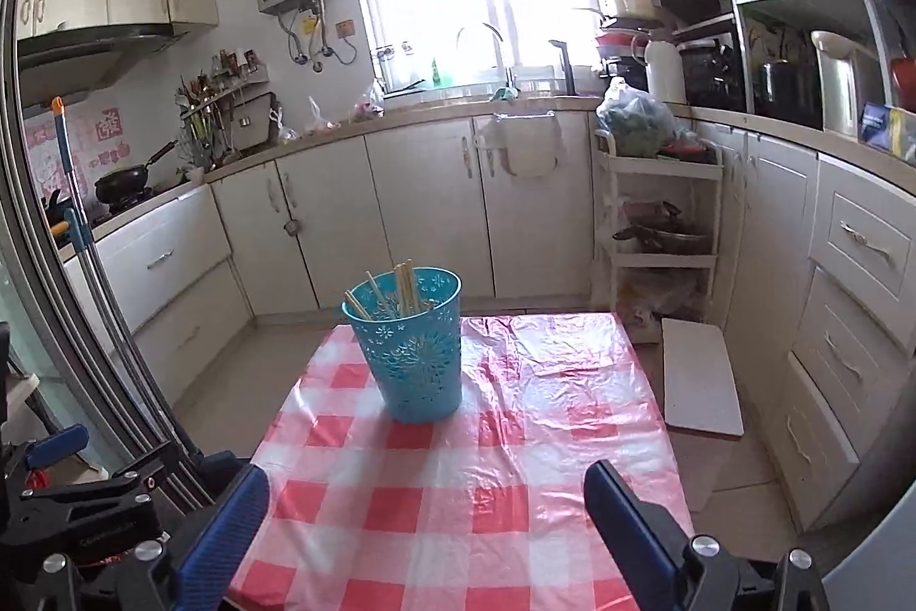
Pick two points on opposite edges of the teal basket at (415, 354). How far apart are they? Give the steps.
True size ≈ 11.2 cm
Edge pixels: (361, 345), (460, 345)
Size in pixels = 460 − 361 = 99 px
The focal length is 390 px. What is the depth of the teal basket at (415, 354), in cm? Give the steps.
Depth = focal length × true size / size in pixels = 390 × 11.2 / 99 = 44.1 cm
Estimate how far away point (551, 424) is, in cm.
44.0
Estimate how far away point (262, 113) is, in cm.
151.6
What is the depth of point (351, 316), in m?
0.404
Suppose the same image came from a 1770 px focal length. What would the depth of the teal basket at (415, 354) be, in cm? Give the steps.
Depth = focal length × true size / size in pixels = 1770 × 11.2 / 99 = 200.2 cm
